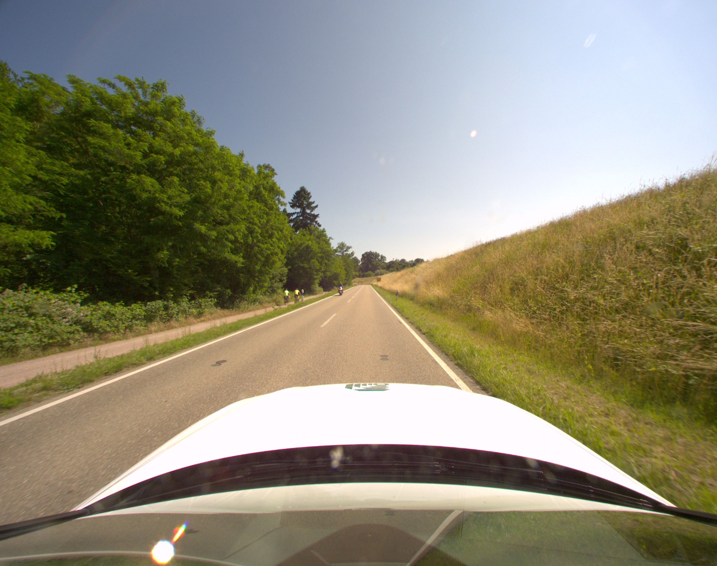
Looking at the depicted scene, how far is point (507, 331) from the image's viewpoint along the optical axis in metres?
6.44

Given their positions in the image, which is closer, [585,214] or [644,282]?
[644,282]

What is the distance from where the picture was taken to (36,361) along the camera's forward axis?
7.50m

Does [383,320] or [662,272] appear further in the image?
[383,320]

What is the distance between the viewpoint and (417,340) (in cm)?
702

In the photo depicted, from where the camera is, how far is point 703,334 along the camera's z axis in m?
3.74

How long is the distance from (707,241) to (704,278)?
1.22 metres

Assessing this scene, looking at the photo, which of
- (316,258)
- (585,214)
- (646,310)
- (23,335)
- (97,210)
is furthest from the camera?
(316,258)

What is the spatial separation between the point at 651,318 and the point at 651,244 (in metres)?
2.74

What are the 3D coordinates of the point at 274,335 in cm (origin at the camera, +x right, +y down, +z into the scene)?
(-262, 157, 792)

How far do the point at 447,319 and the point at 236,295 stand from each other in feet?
55.8

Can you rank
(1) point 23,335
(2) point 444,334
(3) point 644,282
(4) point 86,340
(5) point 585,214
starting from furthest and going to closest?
(5) point 585,214, (4) point 86,340, (1) point 23,335, (2) point 444,334, (3) point 644,282

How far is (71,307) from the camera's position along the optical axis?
983 centimetres

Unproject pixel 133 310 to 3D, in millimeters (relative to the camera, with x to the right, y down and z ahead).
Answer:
(-10294, 1271, 11987)

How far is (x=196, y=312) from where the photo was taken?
15656 millimetres

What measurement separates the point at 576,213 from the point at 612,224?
267 inches

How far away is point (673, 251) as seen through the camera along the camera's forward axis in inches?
196

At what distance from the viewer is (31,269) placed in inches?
479

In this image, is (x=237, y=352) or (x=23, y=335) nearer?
(x=237, y=352)

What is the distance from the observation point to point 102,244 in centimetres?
1392

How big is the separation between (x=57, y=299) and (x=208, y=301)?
822 cm

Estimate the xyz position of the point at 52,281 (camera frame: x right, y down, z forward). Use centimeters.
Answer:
(-1551, 0, 1337)

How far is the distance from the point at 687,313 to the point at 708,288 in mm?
794
